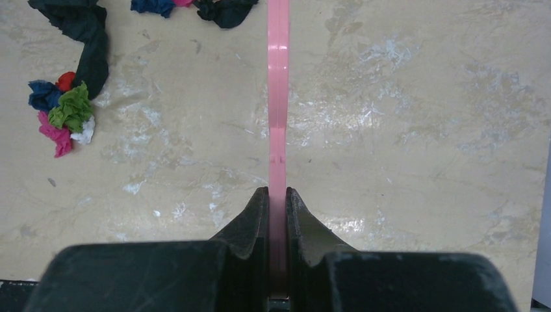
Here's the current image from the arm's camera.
Input: Point [500, 111] — depth? Reply in plain English.
Output: It's 369 mm away.
Input: Please verify whether the lens is less than 200 mm from point [228, 37].
Output: No
Input: If I drew a straight line from point [478, 234] to point [222, 179], how long would it be? Reply in plain English.
Output: The distance is about 354 mm.
Input: camera to point [478, 234] distance pls
Reply in plain English.
Output: Depth: 379 mm.
Input: How far do you reckon point [384, 140] is from point [228, 37]? Reply in plain English.
Output: Best guess: 245 mm.
Input: What is the distance between the camera and point [518, 270]? Reply in plain English.
Output: About 381 mm.
